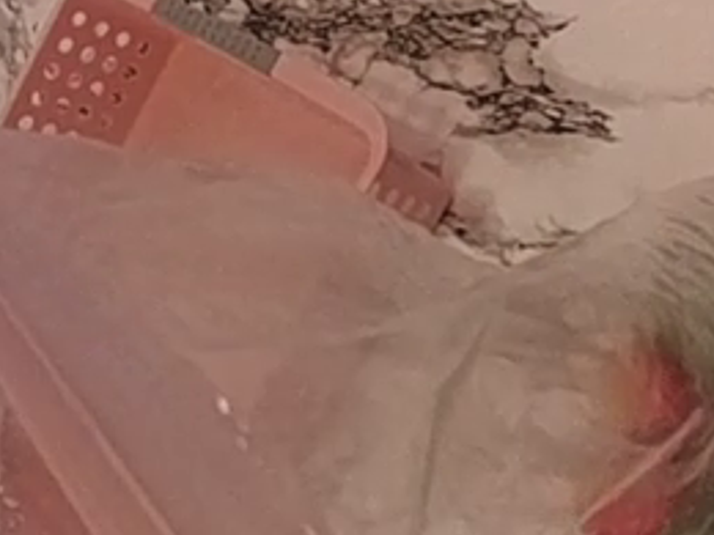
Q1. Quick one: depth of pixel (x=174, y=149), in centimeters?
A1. 49.2 centimeters

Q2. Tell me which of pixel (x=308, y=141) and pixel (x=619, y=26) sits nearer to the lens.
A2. pixel (x=619, y=26)

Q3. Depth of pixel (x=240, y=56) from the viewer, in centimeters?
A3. 37.6 centimeters

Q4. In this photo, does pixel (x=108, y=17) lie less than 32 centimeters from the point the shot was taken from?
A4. no

